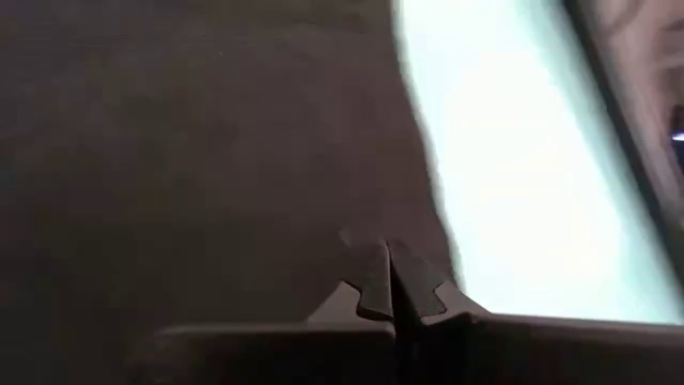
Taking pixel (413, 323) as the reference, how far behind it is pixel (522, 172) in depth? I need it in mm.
107

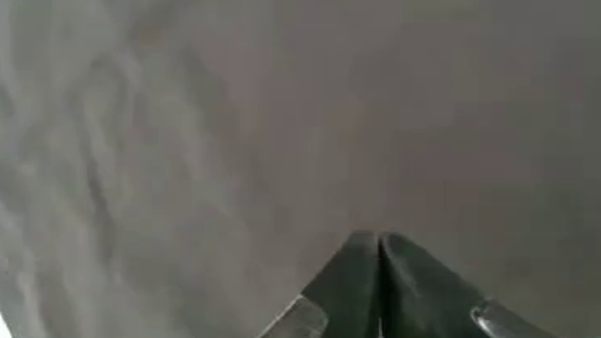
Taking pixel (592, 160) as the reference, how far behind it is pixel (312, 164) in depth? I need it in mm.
38

